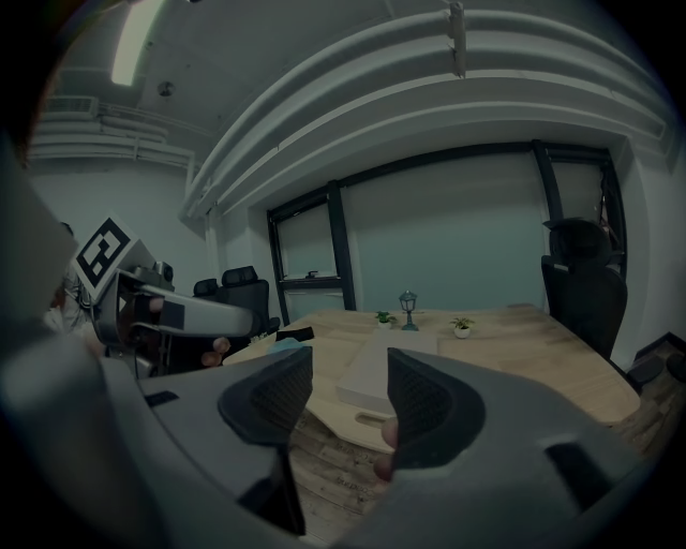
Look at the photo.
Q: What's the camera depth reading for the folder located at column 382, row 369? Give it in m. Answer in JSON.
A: {"value_m": 0.4}
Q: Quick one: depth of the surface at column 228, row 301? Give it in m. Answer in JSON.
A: {"value_m": 1.3}
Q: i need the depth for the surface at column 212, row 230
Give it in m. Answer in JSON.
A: {"value_m": 1.7}
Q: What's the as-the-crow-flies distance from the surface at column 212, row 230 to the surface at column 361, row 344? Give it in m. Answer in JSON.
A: {"value_m": 2.2}
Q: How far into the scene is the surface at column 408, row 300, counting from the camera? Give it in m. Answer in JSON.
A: {"value_m": 0.6}
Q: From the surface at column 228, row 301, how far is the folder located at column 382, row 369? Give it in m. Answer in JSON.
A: {"value_m": 1.5}
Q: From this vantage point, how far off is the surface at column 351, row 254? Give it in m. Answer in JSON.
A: {"value_m": 1.4}
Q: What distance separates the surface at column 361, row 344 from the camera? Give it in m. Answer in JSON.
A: {"value_m": 0.6}
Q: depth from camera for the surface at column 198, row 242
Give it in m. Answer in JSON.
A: {"value_m": 1.8}
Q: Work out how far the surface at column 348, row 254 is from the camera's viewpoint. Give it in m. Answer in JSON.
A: {"value_m": 1.4}
